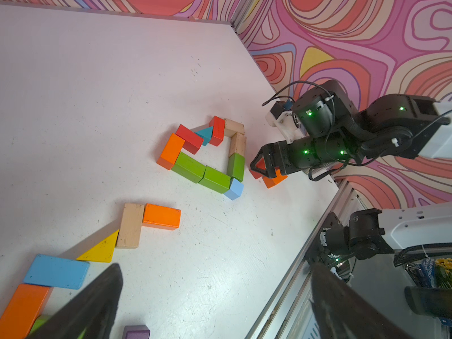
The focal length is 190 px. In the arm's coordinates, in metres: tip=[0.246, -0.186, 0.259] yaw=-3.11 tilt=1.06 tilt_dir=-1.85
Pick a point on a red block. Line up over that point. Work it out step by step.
Red block: at (193, 139)
Spot straight below the gripper: (133, 277)
Offset right in the image ≈ 0.067 m
Offset up in the image ≈ 0.241 m
Image right, in the arm's axes = (cos(yaw), sin(yaw)) = (cos(-3.11), sin(-3.11)) = (-1.000, -0.032)
Image up, in the arm's axes = (-sin(yaw), cos(yaw)) = (0.032, -1.000)
Move = offset right × image right + offset up × image up = 0.067 × (-1.000, -0.032) + 0.241 × (0.032, -1.000) = (-0.059, -0.243) m
New position = tip + move = (0.246, -0.186) + (-0.059, -0.243) = (0.187, -0.429) m
Distance to move = √((-0.059)² + (-0.243)²) = 0.250 m
Lined up already (within 0.02 m)? 0.250 ≥ 0.02, so no
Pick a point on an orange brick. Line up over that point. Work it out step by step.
Orange brick: at (174, 146)
Spot straight below the gripper: (133, 277)
Offset right in the image ≈ 0.029 m
Offset up in the image ≈ 0.212 m
Image right, in the arm's axes = (cos(yaw), sin(yaw)) = (cos(-3.11), sin(-3.11)) = (-1.000, -0.032)
Image up, in the arm's axes = (-sin(yaw), cos(yaw)) = (0.032, -1.000)
Move = offset right × image right + offset up × image up = 0.029 × (-1.000, -0.032) + 0.212 × (0.032, -1.000) = (-0.022, -0.213) m
New position = tip + move = (0.246, -0.186) + (-0.022, -0.213) = (0.224, -0.399) m
Distance to move = √((-0.022)² + (-0.213)²) = 0.214 m
Lined up already (within 0.02 m)? 0.214 ≥ 0.02, so no
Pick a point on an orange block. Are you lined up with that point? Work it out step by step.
Orange block: at (30, 295)
Spot straight below the gripper: (133, 277)
Offset right in the image ≈ -0.110 m
Offset up in the image ≈ -0.018 m
Image right, in the arm's axes = (cos(yaw), sin(yaw)) = (cos(-3.11), sin(-3.11)) = (-1.000, -0.032)
Image up, in the arm's axes = (-sin(yaw), cos(yaw)) = (0.032, -1.000)
Move = offset right × image right + offset up × image up = -0.110 × (-1.000, -0.032) + (-0.018) × (0.032, -1.000) = (0.109, 0.022) m
New position = tip + move = (0.246, -0.186) + (0.109, 0.022) = (0.355, -0.164) m
Distance to move = √(0.109² + 0.022²) = 0.111 m
Lined up (within 0.02 m)? 0.111 ≥ 0.02, so no
